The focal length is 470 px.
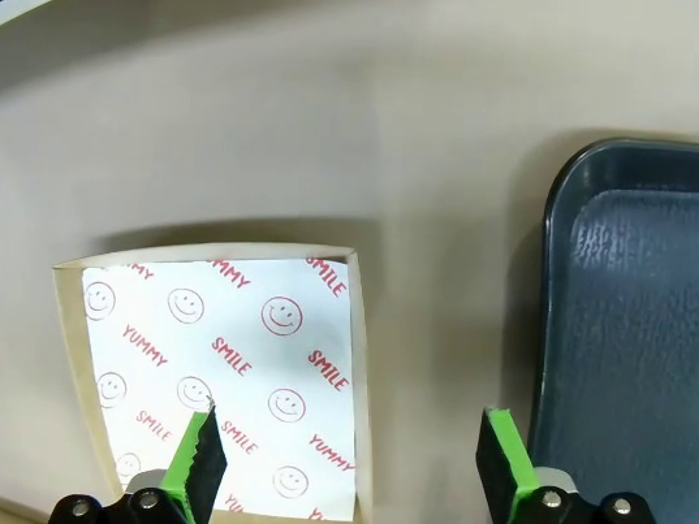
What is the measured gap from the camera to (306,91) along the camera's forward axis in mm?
178

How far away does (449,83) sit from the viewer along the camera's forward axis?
171 mm

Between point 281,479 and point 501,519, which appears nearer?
point 501,519

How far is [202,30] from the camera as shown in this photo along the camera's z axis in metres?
0.18

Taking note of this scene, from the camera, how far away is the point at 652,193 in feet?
0.54

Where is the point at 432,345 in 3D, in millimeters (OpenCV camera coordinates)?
(35, 35, 194)

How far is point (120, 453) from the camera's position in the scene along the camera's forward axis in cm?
22.3

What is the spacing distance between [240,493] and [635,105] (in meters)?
0.26

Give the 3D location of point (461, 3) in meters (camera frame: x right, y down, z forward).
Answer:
(0.044, -0.103, 0.164)

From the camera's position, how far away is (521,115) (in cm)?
17.0

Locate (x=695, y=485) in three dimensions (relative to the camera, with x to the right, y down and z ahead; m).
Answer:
(0.193, 0.119, 0.189)

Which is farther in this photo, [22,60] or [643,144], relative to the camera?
[22,60]

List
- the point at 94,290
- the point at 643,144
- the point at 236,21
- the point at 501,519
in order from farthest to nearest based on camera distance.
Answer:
the point at 94,290 > the point at 236,21 > the point at 643,144 > the point at 501,519

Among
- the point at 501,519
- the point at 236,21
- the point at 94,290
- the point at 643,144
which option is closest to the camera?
the point at 501,519

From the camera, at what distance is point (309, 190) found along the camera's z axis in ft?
0.61

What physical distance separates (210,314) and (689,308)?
216mm

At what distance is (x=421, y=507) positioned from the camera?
212mm

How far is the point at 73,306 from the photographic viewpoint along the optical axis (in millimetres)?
190

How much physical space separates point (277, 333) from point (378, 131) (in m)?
0.09

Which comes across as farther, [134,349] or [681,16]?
[134,349]

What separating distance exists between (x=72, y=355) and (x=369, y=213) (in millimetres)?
150

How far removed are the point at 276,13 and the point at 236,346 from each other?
0.14 metres

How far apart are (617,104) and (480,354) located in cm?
12.0
